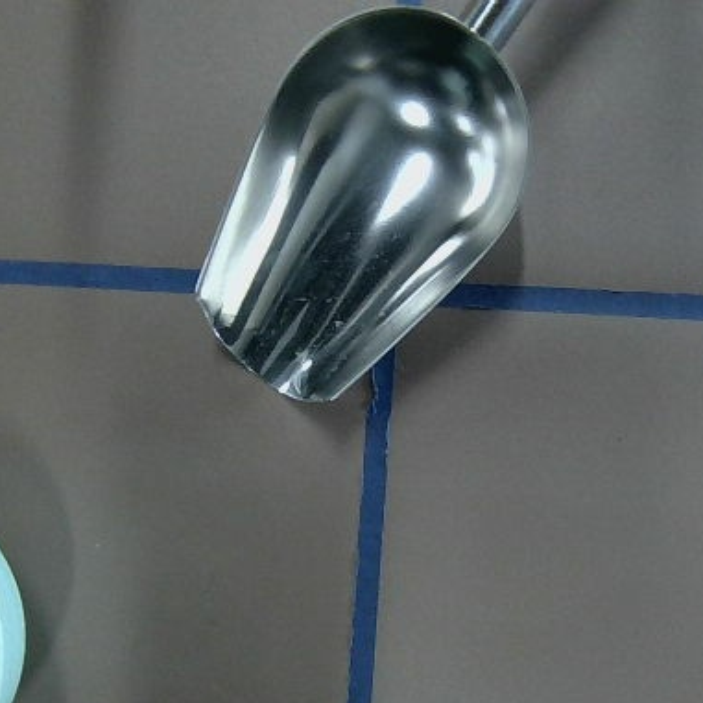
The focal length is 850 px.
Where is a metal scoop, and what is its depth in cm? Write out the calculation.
Pixel: (379, 185)
Edge pixels: (258, 134), (498, 235)
Size in pixels = sqrt((498 - 258)^2 + (235 - 134)^2) = 260 px
Actual size: about 9.7 cm
Depth = focal length * actual size / size in pixels = 850 * 9.7 / 260 = 31.7 cm
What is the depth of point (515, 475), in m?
0.34
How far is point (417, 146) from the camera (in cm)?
32.0
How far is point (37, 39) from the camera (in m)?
0.36
